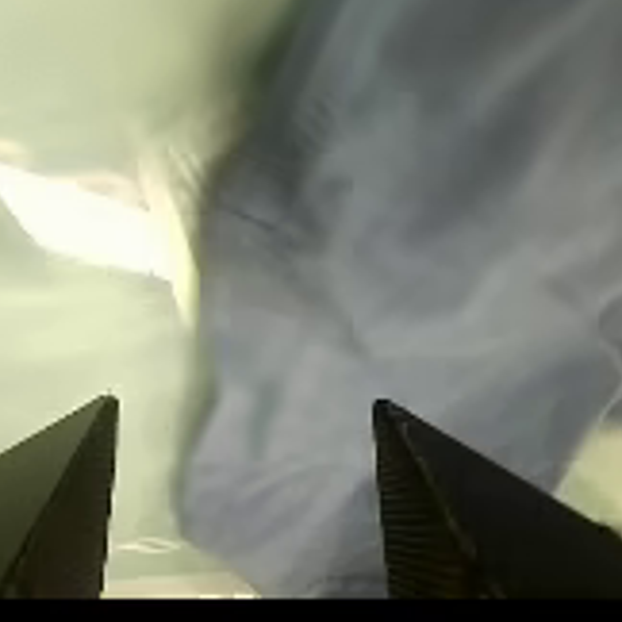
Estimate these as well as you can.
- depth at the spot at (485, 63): 200 millimetres
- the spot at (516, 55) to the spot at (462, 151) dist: 26 millimetres
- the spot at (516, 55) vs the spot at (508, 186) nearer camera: the spot at (516, 55)
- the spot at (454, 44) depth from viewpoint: 191 millimetres
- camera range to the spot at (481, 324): 290 millimetres
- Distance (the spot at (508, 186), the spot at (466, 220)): 14 millimetres
